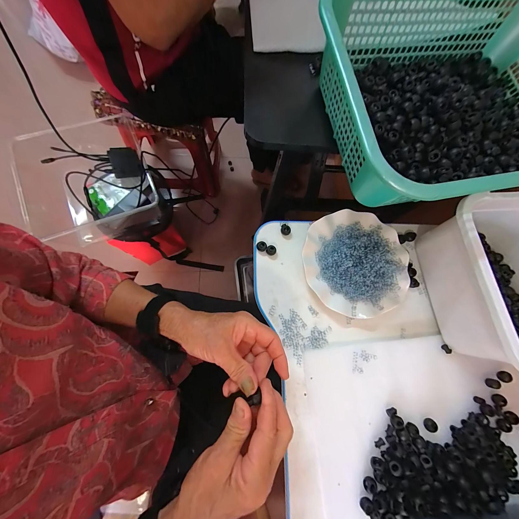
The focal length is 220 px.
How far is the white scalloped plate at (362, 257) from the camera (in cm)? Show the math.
Edge pixels: (351, 210), (351, 318)
Actual size ≈ 18.3 cm
Size in the image = 318 - 210 = 108 px
Depth = focal length · actual size / size in the image = 220 · 18.3 / 108 = 37.3 cm
